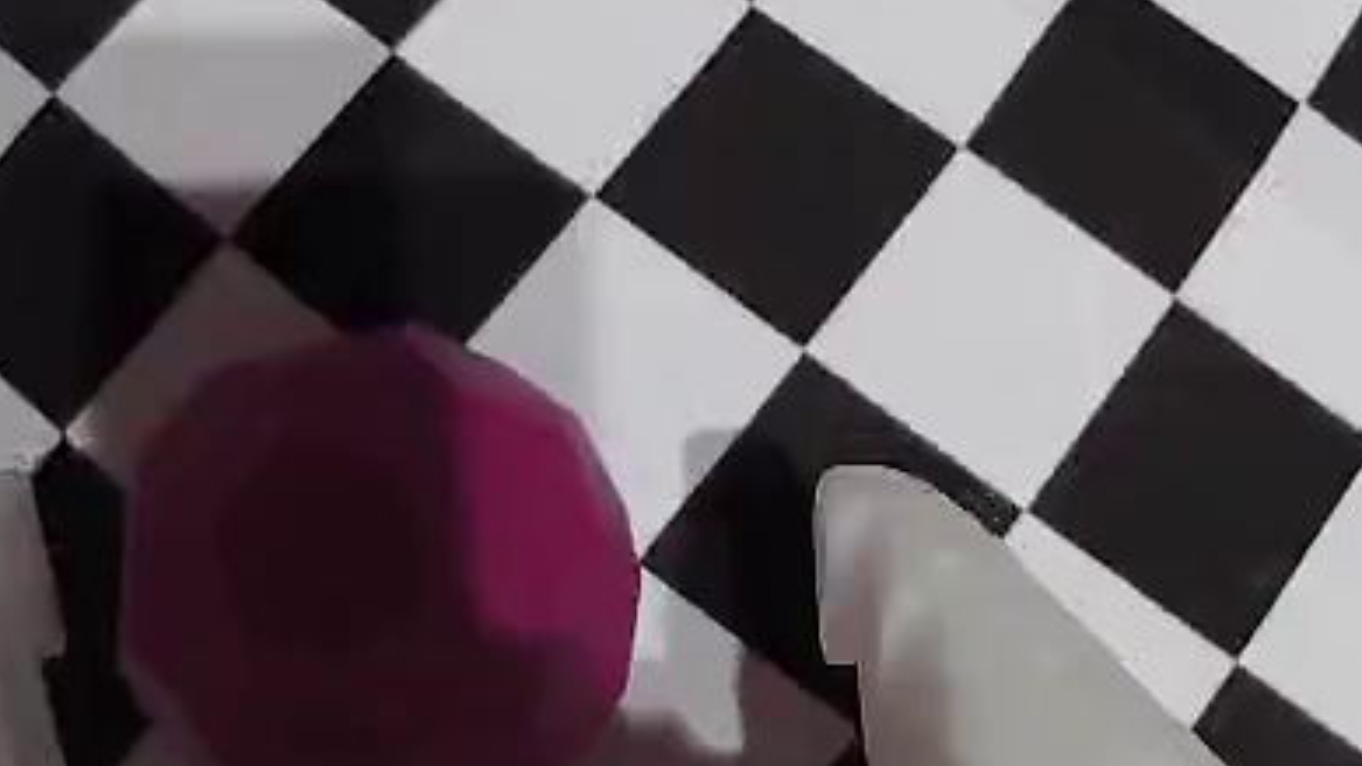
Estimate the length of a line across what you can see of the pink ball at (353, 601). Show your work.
Actual size ≈ 3.3 cm
Endpoints: (126, 660), (627, 530)
Apparent size = √((627 - 126)² + (660 - 530)²) = 518 px
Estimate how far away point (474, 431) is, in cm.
11.7
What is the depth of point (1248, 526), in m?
0.14
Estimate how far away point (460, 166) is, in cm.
14.9
